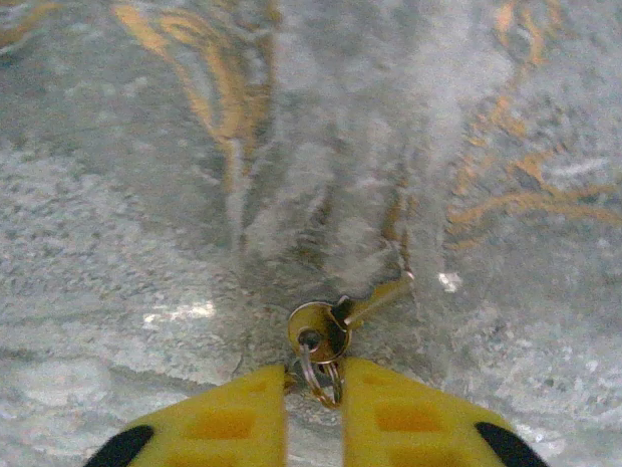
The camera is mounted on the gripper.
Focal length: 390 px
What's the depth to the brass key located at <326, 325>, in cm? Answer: 9cm
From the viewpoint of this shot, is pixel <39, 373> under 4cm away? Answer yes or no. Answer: No
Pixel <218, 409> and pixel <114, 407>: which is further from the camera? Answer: Pixel <114, 407>
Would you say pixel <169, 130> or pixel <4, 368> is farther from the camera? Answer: Pixel <4, 368>
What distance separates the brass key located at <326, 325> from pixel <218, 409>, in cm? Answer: 3cm
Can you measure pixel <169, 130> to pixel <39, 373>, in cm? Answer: 7cm
